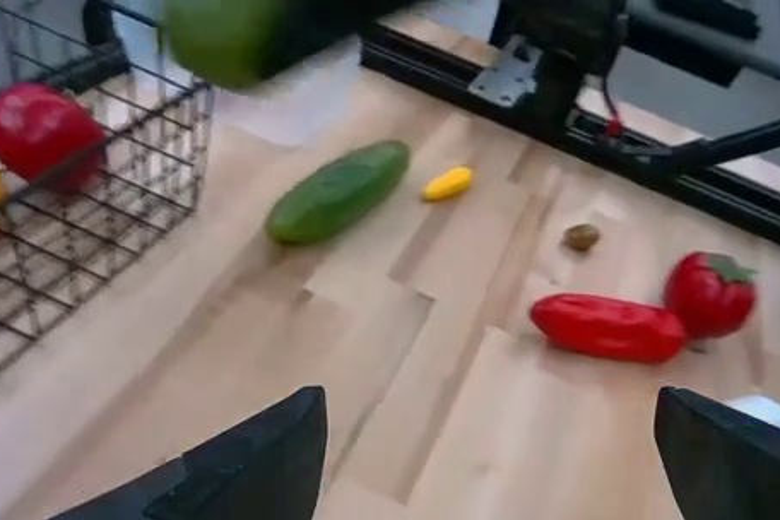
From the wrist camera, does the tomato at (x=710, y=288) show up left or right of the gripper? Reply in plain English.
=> To bring the tool in line with the tomato at (x=710, y=288), nudge it right.
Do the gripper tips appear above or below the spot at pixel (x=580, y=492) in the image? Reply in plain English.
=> The gripper tips appear above the spot at pixel (x=580, y=492) in the image.
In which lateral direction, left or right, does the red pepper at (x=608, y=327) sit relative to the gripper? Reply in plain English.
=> Compared with the jaws, the red pepper at (x=608, y=327) is off to the right.
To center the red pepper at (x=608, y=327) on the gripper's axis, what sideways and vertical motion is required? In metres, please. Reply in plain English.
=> The alignment correction needed for the red pepper at (x=608, y=327) in the tool frame is 0.109 metres right and 0.093 metres down.
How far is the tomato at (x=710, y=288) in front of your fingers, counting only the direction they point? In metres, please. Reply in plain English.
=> The fingertips would come level with the tomato at (x=710, y=288) after a forward move of 0.306 metres.
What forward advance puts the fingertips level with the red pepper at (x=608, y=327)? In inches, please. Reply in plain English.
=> The forward offset of the red pepper at (x=608, y=327) from the gripper's fingertips along the tool axis is 11.1 inches.
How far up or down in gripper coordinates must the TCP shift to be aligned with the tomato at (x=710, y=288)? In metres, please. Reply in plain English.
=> The TCP, moving up or down in the end effector's frame to center on the tomato at (x=710, y=288), needs to go 0.070 metres down.
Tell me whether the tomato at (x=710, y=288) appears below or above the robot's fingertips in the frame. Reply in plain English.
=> In the frame, the tomato at (x=710, y=288) is above the robot's fingertips.
